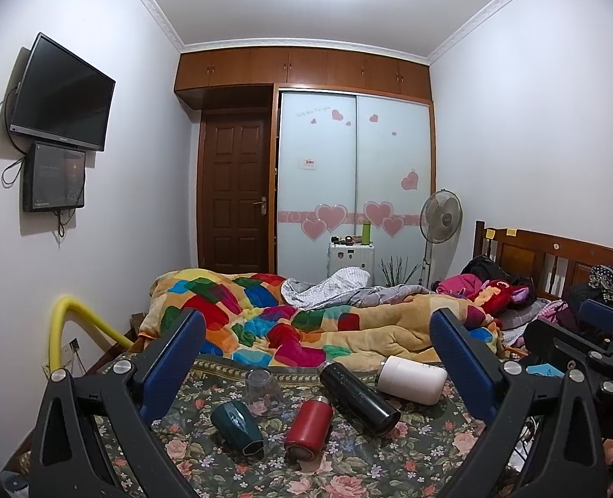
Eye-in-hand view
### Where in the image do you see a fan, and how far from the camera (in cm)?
[441, 220], 184 cm

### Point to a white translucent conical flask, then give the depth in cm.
There isn't a white translucent conical flask in this view.

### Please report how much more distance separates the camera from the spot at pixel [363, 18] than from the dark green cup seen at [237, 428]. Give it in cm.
Estimated 118 cm.

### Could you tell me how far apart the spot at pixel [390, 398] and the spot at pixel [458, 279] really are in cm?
That's roughly 127 cm.

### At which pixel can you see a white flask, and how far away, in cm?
[410, 378], 45 cm

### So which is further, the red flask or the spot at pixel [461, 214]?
The spot at pixel [461, 214] is more distant.

